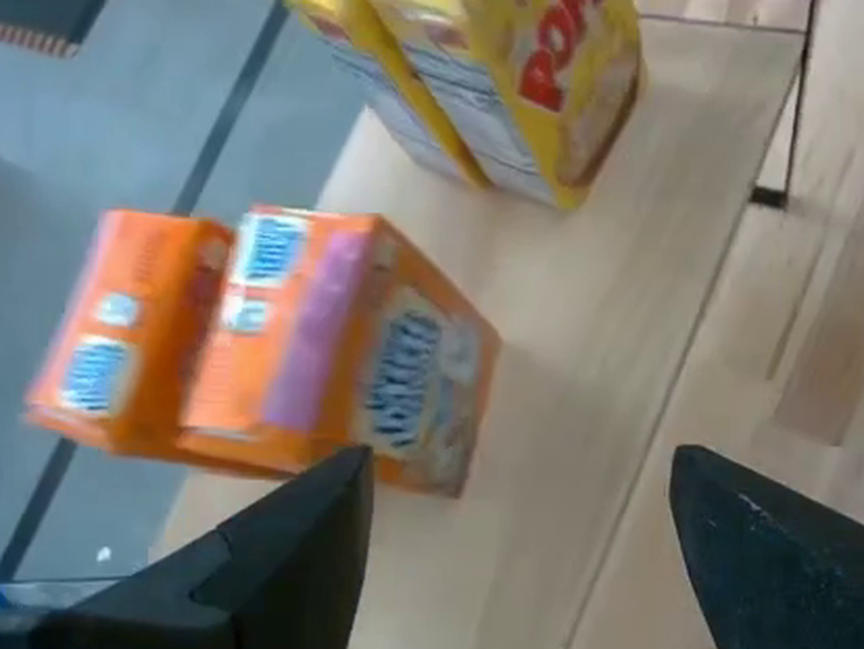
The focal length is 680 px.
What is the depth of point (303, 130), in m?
1.767
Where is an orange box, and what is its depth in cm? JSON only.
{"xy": [115, 376], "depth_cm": 19.1}
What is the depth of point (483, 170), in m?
0.295
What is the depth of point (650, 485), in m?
0.393
